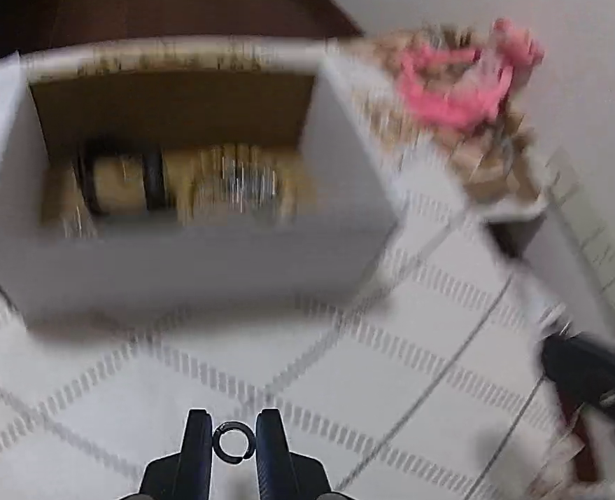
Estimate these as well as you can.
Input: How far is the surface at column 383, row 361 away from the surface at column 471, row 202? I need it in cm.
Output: roughly 57.3 cm
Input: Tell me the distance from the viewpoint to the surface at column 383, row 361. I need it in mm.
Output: roughly 221 mm
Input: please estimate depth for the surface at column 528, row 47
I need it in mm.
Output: roughly 698 mm
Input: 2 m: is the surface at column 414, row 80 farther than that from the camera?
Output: nope
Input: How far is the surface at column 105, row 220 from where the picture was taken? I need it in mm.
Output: roughly 215 mm
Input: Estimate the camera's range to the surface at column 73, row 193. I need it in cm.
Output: roughly 22.8 cm
